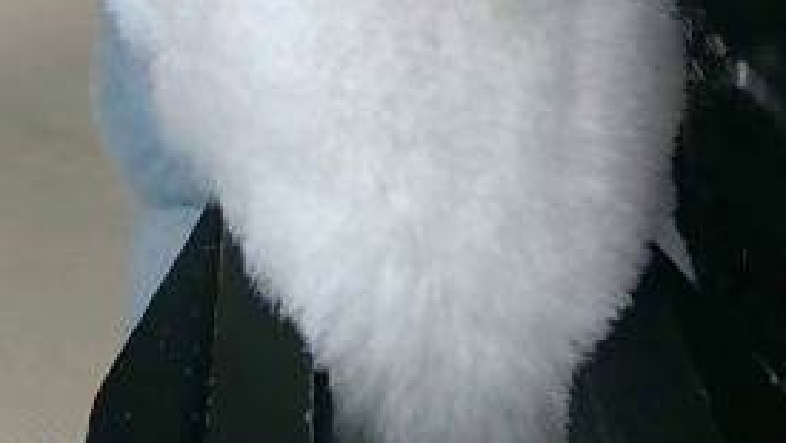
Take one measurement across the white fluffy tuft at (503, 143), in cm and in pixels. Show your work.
Actual span ≈ 2.9 cm
Endpoints: (251, 266), (680, 57)
Span in pixels = sqrt((680 - 251)^2 + (266 - 57)^2) = 477 px
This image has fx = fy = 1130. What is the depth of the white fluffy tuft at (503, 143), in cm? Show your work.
Distance from the camera = focal length * actual span / span in pixels = 1130 * 2.9 / 477 = 6.9 cm
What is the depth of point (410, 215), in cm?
6.4
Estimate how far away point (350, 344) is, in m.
0.064
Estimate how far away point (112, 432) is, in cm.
6.4
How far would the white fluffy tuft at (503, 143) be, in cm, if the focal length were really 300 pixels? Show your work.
Distance from the camera = focal length * actual span / span in pixels = 300 * 2.9 / 477 = 1.8 cm
